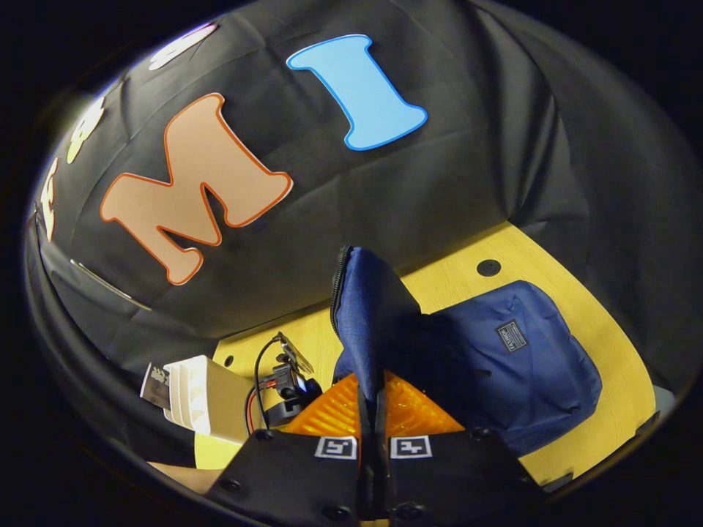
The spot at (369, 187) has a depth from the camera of 421 mm.
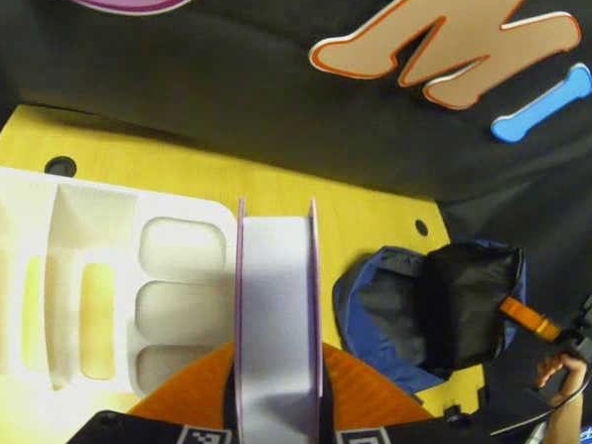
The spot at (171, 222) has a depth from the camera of 306 mm.
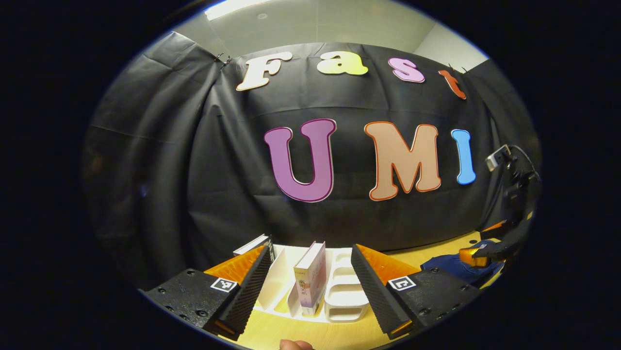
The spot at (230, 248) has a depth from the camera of 572 mm.
